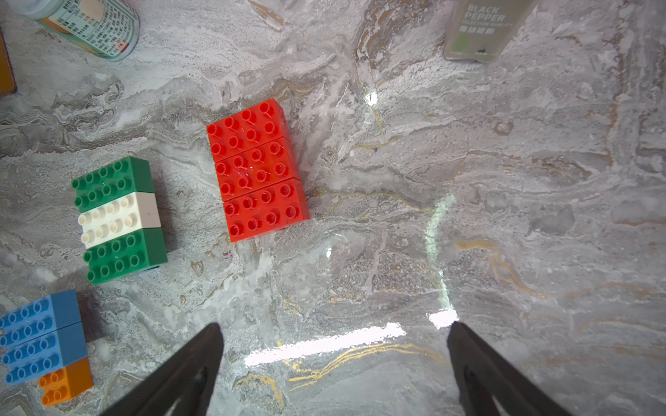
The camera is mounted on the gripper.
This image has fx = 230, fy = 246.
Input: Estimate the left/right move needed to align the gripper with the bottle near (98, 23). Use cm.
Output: Left by 23.5 centimeters
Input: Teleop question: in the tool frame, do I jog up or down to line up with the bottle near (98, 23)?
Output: Up
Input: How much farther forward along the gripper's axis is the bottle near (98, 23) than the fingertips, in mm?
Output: 216 millimeters
